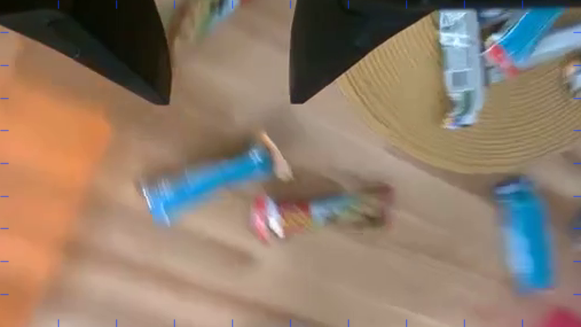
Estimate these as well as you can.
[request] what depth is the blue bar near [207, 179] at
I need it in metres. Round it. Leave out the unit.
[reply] 0.30
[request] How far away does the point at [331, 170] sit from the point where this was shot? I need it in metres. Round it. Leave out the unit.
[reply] 0.34
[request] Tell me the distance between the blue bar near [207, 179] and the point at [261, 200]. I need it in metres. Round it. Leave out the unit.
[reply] 0.05
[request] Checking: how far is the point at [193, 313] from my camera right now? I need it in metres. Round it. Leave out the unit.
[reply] 0.34
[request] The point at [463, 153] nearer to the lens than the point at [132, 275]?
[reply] No
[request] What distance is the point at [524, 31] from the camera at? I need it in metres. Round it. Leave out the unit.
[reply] 0.32
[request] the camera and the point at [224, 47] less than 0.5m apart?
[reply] Yes
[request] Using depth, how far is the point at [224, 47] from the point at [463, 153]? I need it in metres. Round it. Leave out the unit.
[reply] 0.25
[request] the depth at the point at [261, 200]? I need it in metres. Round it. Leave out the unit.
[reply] 0.33
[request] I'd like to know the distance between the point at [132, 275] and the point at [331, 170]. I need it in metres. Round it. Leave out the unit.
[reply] 0.20
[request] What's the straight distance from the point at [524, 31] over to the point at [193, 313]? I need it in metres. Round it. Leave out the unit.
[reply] 0.38
